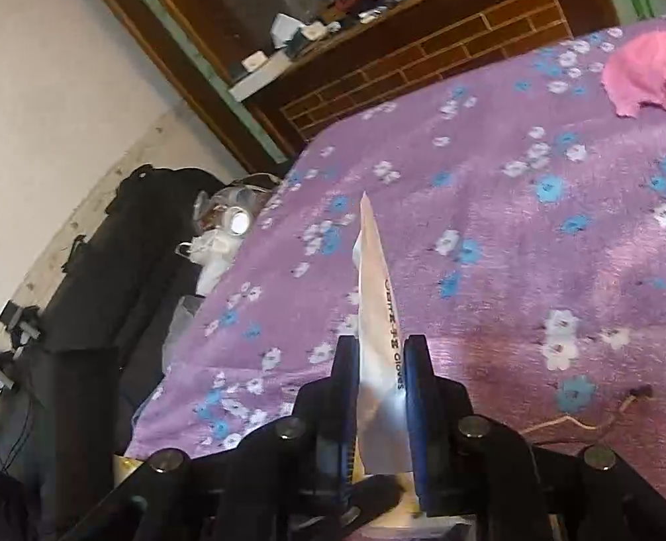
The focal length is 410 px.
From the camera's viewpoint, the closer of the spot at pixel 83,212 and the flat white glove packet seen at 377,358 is the flat white glove packet seen at 377,358.
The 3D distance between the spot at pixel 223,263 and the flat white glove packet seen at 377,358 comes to 1062 mm.
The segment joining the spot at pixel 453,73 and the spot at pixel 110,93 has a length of 1387 mm.
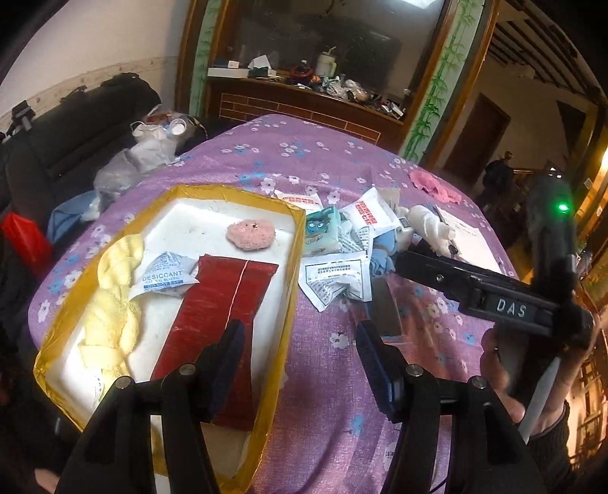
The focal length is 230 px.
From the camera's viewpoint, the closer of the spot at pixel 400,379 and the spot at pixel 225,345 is the spot at pixel 400,379.
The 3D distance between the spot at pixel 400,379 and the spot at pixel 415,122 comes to 1484 mm.
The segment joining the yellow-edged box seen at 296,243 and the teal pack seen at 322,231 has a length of 41 mm.
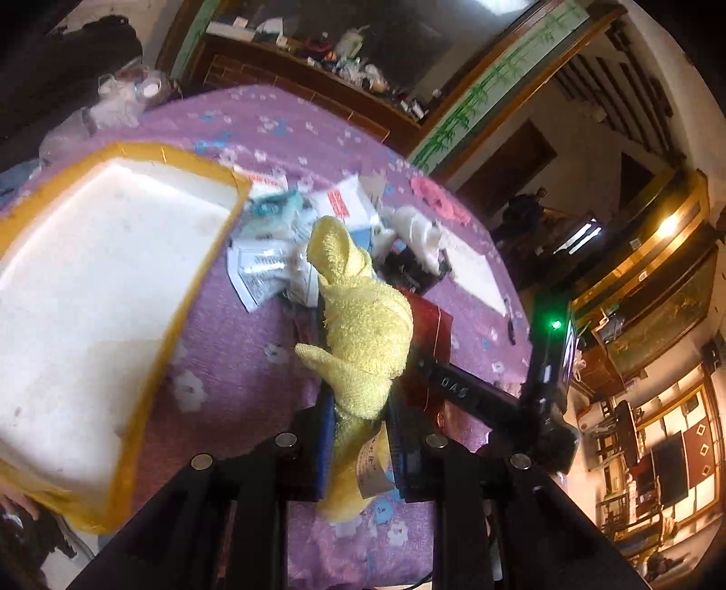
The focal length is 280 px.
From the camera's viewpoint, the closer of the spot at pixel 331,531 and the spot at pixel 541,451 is the spot at pixel 541,451.
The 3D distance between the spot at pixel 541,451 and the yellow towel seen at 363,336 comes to 126 mm.
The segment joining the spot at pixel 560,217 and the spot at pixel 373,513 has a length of 3693 mm.
